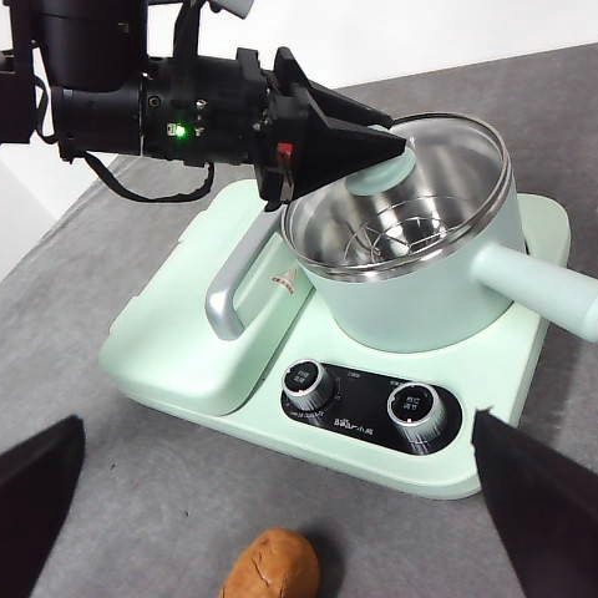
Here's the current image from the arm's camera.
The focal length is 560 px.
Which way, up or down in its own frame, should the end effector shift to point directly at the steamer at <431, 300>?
down
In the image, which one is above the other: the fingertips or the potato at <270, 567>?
the fingertips
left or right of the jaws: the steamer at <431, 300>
right
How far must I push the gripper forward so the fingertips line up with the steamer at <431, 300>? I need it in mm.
about 227 millimeters
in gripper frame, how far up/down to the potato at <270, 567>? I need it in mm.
208 millimeters down
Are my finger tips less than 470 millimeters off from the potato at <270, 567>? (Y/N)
Y
